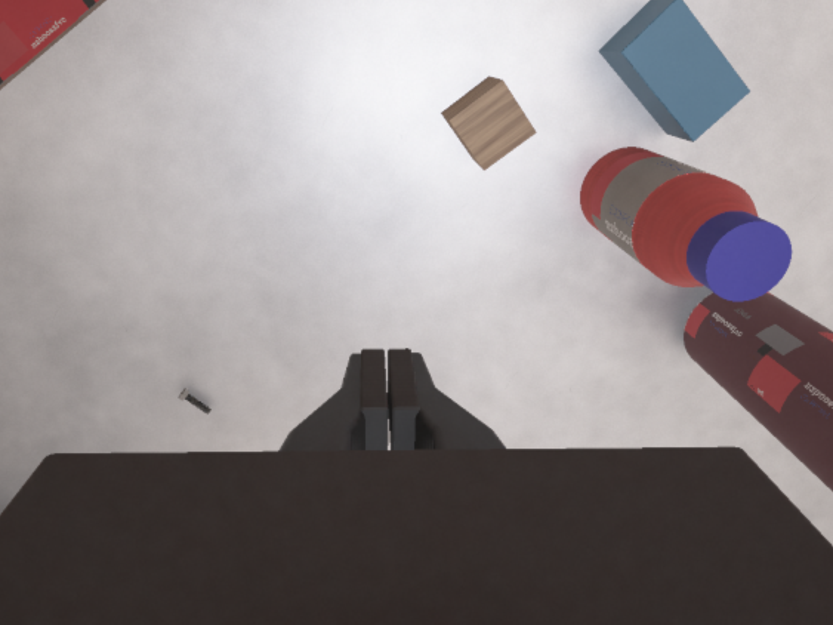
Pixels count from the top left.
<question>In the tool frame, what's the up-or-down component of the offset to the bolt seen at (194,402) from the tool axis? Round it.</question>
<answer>10 centimetres down</answer>
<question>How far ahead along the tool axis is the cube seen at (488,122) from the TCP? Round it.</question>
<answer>12 centimetres</answer>
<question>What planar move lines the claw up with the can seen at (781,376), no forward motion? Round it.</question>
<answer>18 centimetres to the right / 5 centimetres down</answer>
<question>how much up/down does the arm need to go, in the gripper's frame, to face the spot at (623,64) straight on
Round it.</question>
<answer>7 centimetres up</answer>
